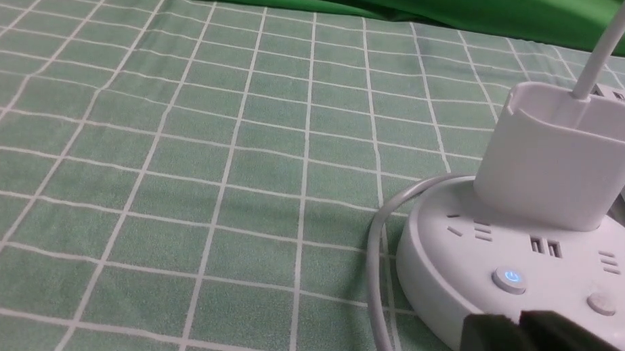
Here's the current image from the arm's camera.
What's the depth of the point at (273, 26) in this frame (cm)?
57.4cm
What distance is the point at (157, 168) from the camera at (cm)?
36.7cm
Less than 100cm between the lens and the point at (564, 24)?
Yes
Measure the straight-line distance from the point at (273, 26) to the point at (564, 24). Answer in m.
0.285m
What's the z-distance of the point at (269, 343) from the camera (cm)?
27.4cm
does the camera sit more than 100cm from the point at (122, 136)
No
